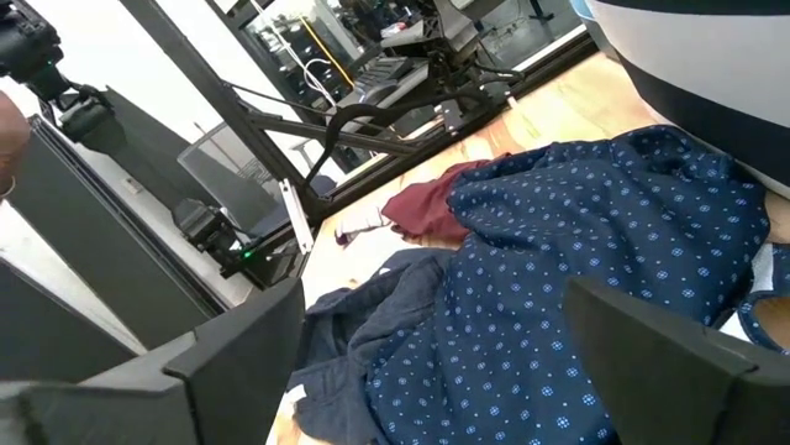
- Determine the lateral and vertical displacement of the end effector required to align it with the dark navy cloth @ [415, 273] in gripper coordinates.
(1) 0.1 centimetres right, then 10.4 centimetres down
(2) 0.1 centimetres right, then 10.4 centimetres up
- (1) 0.1 centimetres right, then 10.4 centimetres down
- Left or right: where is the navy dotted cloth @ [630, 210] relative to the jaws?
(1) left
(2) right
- (2) right
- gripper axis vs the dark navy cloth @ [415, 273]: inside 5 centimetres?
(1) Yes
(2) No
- (2) No
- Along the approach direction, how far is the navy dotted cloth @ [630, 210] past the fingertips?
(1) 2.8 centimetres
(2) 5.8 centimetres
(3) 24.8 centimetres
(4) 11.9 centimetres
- (4) 11.9 centimetres
